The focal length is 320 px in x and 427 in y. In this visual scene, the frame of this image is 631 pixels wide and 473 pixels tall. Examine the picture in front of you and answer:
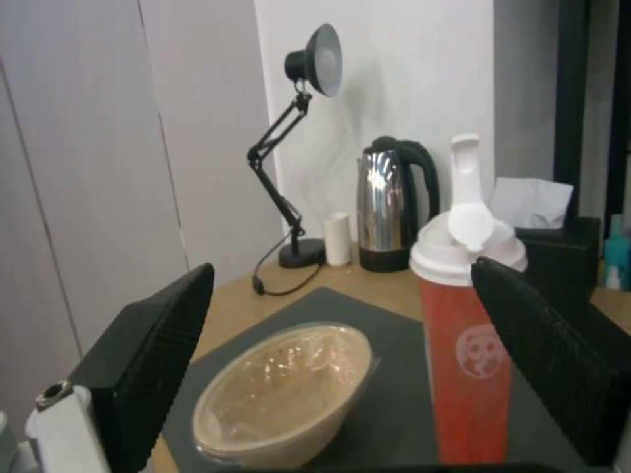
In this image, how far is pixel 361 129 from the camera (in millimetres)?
936

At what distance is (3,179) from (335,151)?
105.6cm

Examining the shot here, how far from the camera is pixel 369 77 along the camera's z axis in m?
0.88

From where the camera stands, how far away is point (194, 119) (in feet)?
3.96

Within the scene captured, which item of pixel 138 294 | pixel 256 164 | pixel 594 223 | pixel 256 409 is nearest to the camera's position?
pixel 256 409

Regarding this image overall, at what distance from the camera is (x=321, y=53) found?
0.73 m

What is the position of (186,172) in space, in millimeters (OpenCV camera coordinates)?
(-499, -189, 1220)

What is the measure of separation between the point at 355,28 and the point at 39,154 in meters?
1.05

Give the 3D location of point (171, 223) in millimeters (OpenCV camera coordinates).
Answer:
(-559, -42, 1219)

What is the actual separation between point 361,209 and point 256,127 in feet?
2.26

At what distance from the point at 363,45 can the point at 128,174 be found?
0.88 metres

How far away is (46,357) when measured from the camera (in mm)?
1103

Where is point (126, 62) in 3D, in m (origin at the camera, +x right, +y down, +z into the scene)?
(-0.661, -0.460, 1.095)

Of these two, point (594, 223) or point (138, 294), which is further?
point (138, 294)

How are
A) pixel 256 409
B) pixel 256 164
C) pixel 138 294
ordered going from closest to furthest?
pixel 256 409 → pixel 256 164 → pixel 138 294

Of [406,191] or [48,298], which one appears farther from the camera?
[48,298]

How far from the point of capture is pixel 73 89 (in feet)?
3.42

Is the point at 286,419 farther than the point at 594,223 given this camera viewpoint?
No

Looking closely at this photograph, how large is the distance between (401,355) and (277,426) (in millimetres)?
213

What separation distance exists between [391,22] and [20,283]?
1308mm

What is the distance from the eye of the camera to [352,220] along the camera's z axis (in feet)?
3.44

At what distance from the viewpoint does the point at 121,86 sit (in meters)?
1.10

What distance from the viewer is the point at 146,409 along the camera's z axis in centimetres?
8.1
